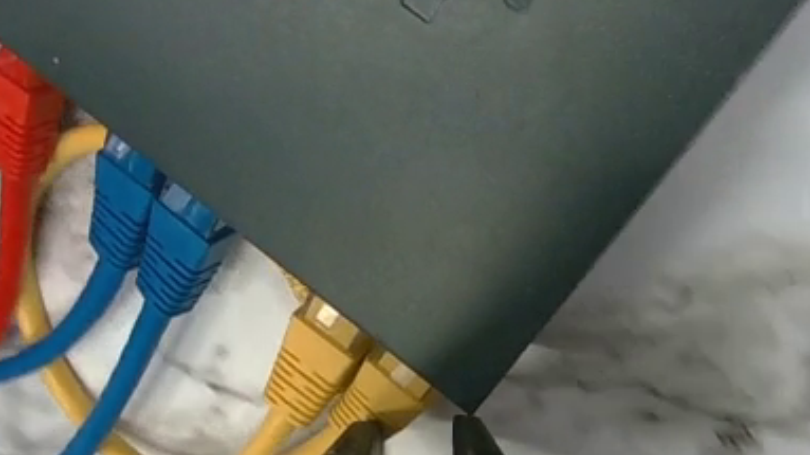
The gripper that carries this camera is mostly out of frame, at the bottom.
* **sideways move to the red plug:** Left by 7 cm.
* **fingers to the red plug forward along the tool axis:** 4 cm.
